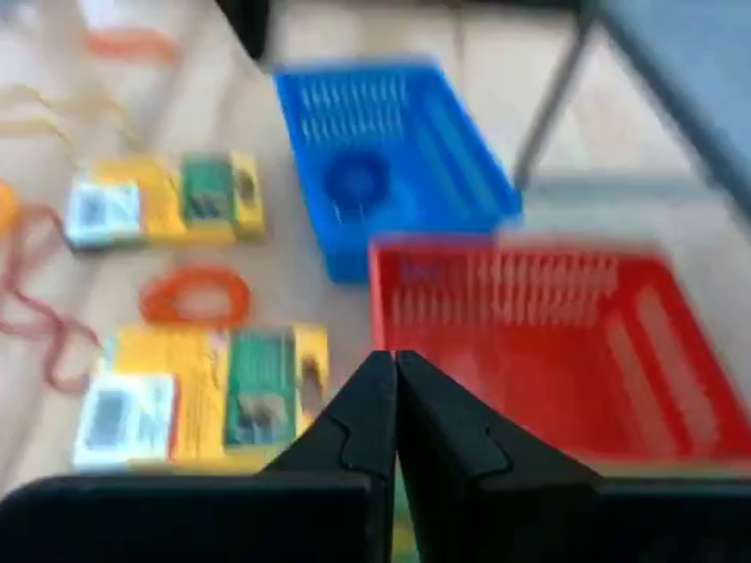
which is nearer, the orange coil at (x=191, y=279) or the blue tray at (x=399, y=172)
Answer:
the orange coil
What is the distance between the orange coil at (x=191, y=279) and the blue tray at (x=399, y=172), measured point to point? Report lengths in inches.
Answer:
approximately 6.5 inches
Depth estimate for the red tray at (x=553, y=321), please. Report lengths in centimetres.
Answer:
approximately 28.9 centimetres
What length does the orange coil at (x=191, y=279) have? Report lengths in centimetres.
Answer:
approximately 5.7 centimetres
